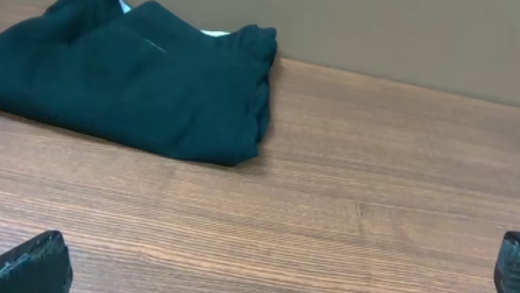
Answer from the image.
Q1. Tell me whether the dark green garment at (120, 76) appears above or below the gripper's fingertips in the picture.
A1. In the picture, the dark green garment at (120, 76) is above the gripper's fingertips.

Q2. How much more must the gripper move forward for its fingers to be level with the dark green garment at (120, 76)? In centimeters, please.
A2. 32.5 cm from the fingertips.

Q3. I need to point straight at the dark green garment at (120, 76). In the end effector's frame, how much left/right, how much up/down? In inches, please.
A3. Move the gripper 6.4 in to the left and 3.9 in down.

